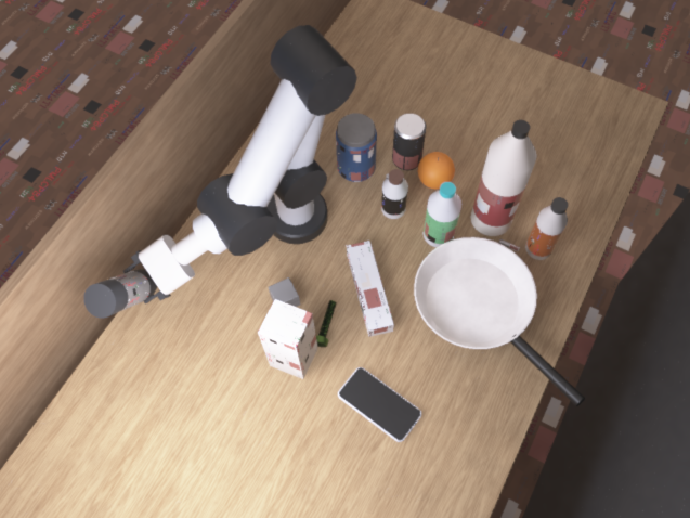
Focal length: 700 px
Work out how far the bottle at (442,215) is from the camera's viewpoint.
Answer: about 1.35 metres
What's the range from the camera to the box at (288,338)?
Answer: about 1.18 metres
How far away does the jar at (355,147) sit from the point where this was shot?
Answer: about 1.43 metres
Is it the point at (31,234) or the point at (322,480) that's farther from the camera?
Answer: the point at (31,234)
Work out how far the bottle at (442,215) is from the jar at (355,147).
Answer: about 0.23 metres
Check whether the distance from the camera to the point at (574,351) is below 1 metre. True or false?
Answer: false
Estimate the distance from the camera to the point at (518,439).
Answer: about 1.27 metres
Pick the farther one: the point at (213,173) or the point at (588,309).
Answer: the point at (588,309)
